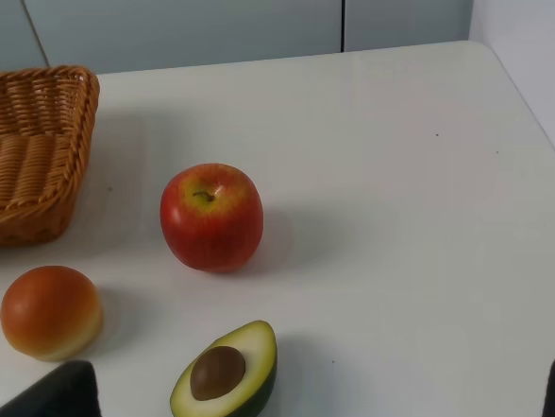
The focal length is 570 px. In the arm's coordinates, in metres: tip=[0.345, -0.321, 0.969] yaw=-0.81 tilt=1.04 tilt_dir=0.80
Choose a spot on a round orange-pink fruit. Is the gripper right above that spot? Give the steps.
Round orange-pink fruit: pixel (48, 313)
Spot straight below the gripper: below the image
Offset right in the image ≈ -0.187 m
Offset up in the image ≈ 0.143 m
Image right, in the arm's axes = (cos(yaw), sin(yaw)) = (cos(-0.81), sin(-0.81)) = (0.689, -0.724)
Image up, in the arm's axes = (-sin(yaw), cos(yaw)) = (0.724, 0.689)
Move = offset right * image right + offset up * image up = -0.187 * (0.689, -0.724) + 0.143 * (0.724, 0.689) = (-0.025, 0.234) m
Goal = tip + move = (0.345, -0.321) + (-0.025, 0.234) = (0.320, -0.087) m
Length of the move = sqrt((-0.025)^2 + 0.234^2) = 0.235 m
Lined up (within 0.02 m)? 0.235 >= 0.02, so no
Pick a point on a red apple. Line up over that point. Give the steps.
Red apple: pixel (210, 216)
Spot straight below the gripper: below the image
Offset right in the image ≈ -0.081 m
Offset up in the image ≈ 0.212 m
Image right, in the arm's axes = (cos(yaw), sin(yaw)) = (cos(-0.81), sin(-0.81)) = (0.689, -0.724)
Image up, in the arm's axes = (-sin(yaw), cos(yaw)) = (0.724, 0.689)
Move = offset right * image right + offset up * image up = -0.081 * (0.689, -0.724) + 0.212 * (0.724, 0.689) = (0.098, 0.205) m
Goal = tip + move = (0.345, -0.321) + (0.098, 0.205) = (0.443, -0.116) m
Length of the move = sqrt(0.098^2 + 0.205^2) = 0.227 m
Lined up before moving (within 0.02 m)? 0.227 >= 0.02, so no
